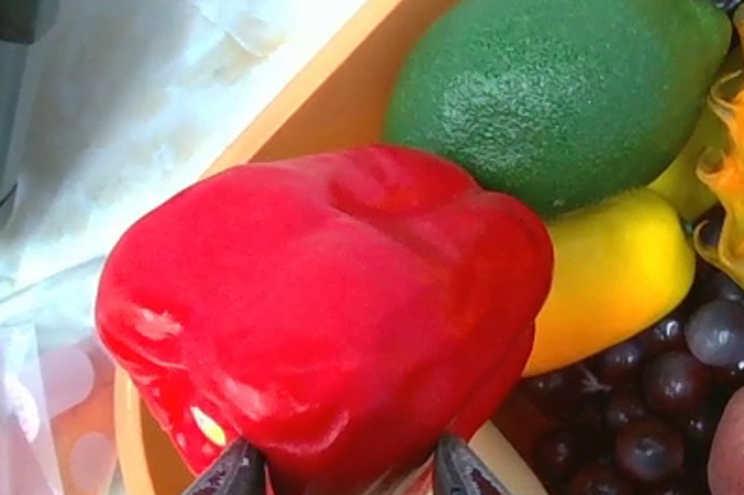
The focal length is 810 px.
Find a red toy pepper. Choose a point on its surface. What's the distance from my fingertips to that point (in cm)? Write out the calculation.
Where the fingertips would meet: at (352, 453), depth ≈ 14.9 cm
Red toy pepper: at (326, 288), depth ≈ 13.2 cm
Forward = object depth - fingertip depth = 13.2 - 14.9 = -1.7 cm
Right of the fingertips ≈ -0.4 cm
Down from the fingertips ≈ -2.9 cm
Distance = √(forward² + right² + down²) = √((-1.7)² + (-0.4)² + (-2.9)²) = 3.4 cm
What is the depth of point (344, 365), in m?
0.13
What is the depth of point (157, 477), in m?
0.21
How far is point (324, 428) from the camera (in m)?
0.13
